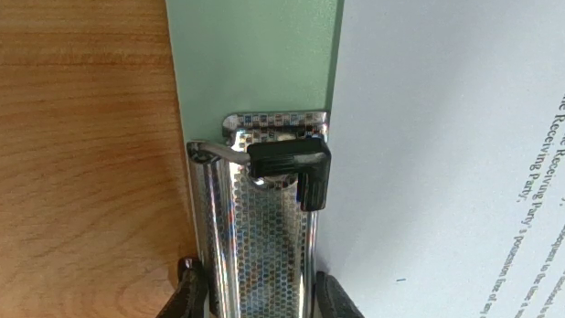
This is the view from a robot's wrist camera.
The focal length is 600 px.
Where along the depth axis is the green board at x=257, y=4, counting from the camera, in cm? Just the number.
10.6
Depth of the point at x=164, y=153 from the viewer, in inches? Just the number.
4.9
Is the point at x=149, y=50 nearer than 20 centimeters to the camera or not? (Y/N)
Y
